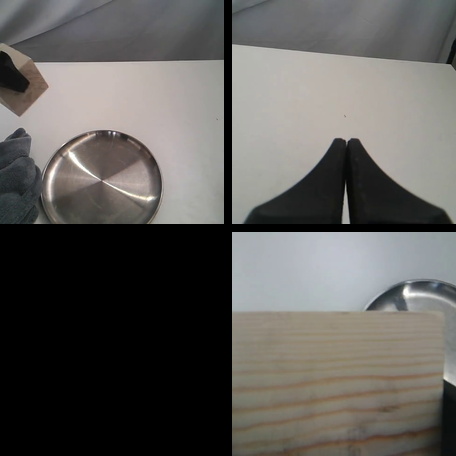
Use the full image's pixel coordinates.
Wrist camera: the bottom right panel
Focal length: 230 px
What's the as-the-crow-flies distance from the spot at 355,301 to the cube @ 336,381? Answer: 31 centimetres
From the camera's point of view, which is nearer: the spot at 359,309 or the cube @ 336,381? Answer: the cube @ 336,381
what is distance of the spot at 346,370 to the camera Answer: 8 centimetres
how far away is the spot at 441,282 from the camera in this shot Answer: 40 centimetres
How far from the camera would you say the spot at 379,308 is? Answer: 38 centimetres
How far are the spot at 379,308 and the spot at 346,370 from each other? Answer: 31 centimetres
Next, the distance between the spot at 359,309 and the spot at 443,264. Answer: 18 centimetres
